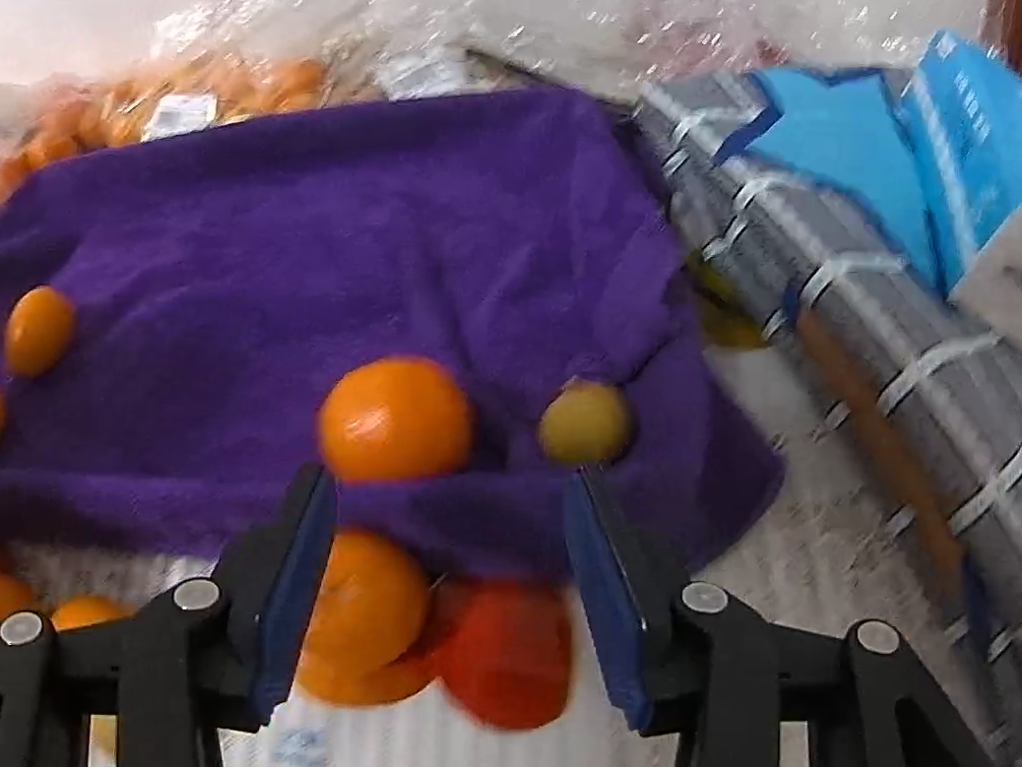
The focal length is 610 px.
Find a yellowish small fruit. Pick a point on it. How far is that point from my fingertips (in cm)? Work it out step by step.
Where the fingertips would meet: at (454, 494), depth ≈ 12.9 cm
Yellowish small fruit: at (588, 423), depth ≈ 16.7 cm
Forward = object depth - fingertip depth = 16.7 - 12.9 = 3.8 cm
Right of the fingertips ≈ 3.8 cm
Down from the fingertips ≈ -0.9 cm
Distance = √(forward² + right² + down²) = √(3.8² + 3.8² + (-0.9)²) = 5.4 cm
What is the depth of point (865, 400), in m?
0.153
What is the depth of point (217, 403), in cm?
21.4
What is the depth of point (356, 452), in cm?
16.1
